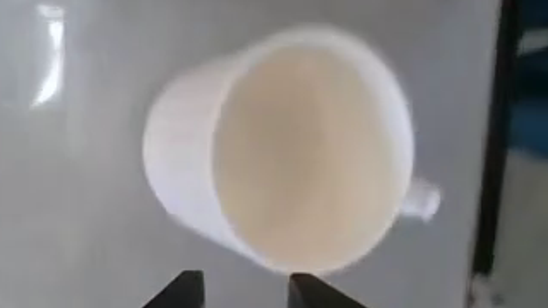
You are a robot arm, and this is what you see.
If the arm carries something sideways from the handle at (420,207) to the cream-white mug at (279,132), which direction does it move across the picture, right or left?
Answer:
left
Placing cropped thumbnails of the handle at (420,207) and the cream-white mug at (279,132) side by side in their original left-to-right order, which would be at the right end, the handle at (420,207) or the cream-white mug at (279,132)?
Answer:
the handle
